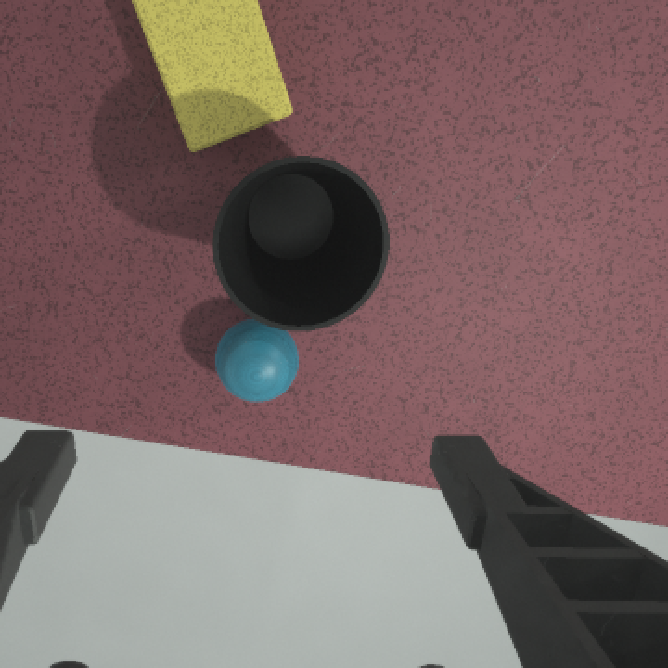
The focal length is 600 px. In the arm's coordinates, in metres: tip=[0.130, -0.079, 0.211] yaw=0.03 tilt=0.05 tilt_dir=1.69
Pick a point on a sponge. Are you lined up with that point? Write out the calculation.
Sponge: pixel (214, 65)
Going straight down, the gripper lands at: (257, 221)
Gap right in the picture ~ -0.026 m
Gap up in the picture ~ 0.093 m
Picture right, in the arm's axes = (cos(yaw), sin(yaw)) = (cos(0.03), sin(0.03)) = (1.000, 0.030)
Picture up, in the arm's axes = (-sin(yaw), cos(yaw)) = (-0.030, 1.000)
Move = gap right * picture right + gap up * picture up = -0.026 * (1.000, 0.030) + 0.093 * (-0.030, 1.000) = (-0.029, 0.092) m
New position = tip + move = (0.130, -0.079) + (-0.029, 0.092) = (0.101, 0.013) m
Length of the move = sqrt((-0.029)**2 + 0.092**2) = 0.096 m
Lined up (within 0.02 m)? 0.096 >= 0.02, so no
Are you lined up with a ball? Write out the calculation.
Ball: pixel (256, 360)
Going straight down, the gripper lands at: (257, 221)
Gap right in the picture ~ 0.001 m
Gap up in the picture ~ -0.079 m
Picture right, in the arm's axes = (cos(yaw), sin(yaw)) = (cos(0.03), sin(0.03)) = (1.000, 0.030)
Picture up, in the arm's axes = (-sin(yaw), cos(yaw)) = (-0.030, 1.000)
Move = gap right * picture right + gap up * picture up = 0.001 * (1.000, 0.030) + (-0.079) * (-0.030, 1.000) = (0.003, -0.079) m
New position = tip + move = (0.130, -0.079) + (0.003, -0.079) = (0.133, -0.158) m
Length of the move = sqrt(0.003**2 + (-0.079)**2) = 0.079 m
Lined up (within 0.02 m)? 0.079 >= 0.02, so no
